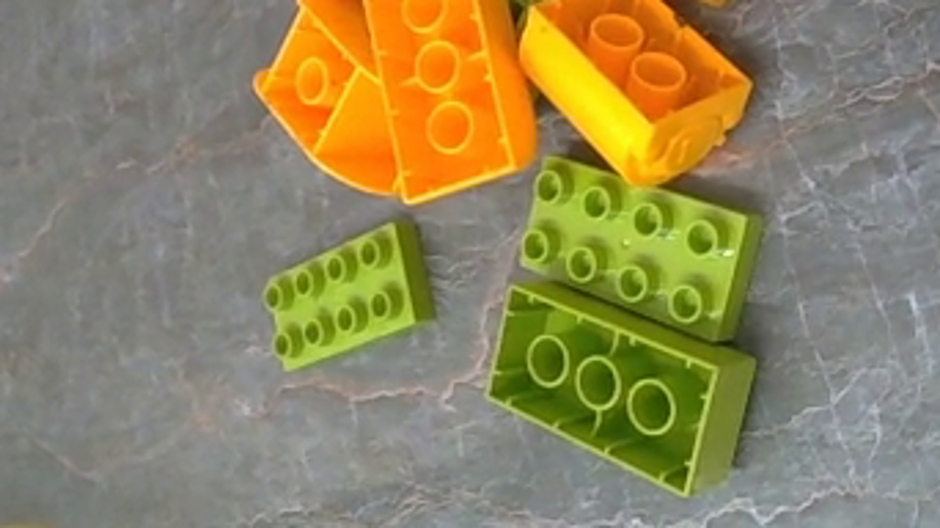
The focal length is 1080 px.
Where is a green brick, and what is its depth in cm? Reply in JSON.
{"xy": [358, 292], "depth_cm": 33.1}
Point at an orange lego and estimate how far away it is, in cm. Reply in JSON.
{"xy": [644, 86], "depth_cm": 24.8}
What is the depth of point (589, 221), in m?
0.278
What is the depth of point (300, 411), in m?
0.360
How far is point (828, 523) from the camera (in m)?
0.246
